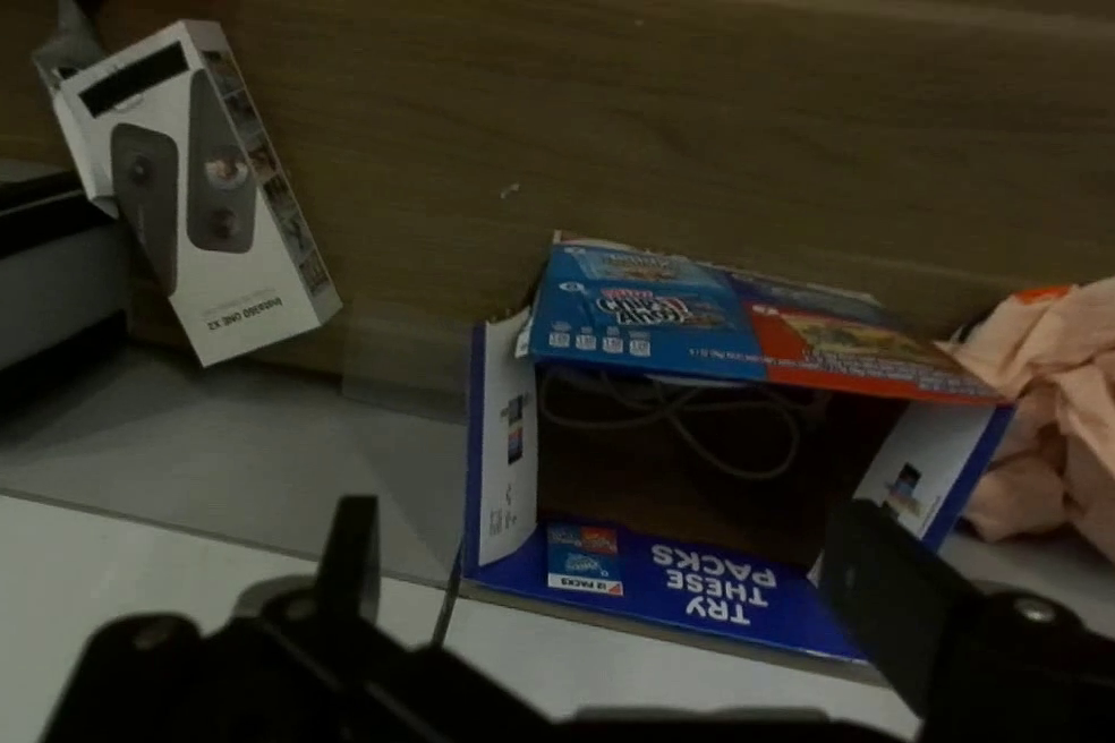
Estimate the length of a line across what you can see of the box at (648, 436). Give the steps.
Actual span ≈ 26.6 cm
Opposite edges: (470, 399), (963, 502)
Span in the image = √((963 − 470)² + (502 − 399)²) = 504 px
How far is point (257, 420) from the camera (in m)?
0.67
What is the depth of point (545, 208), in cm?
63.4
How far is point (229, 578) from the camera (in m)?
0.49
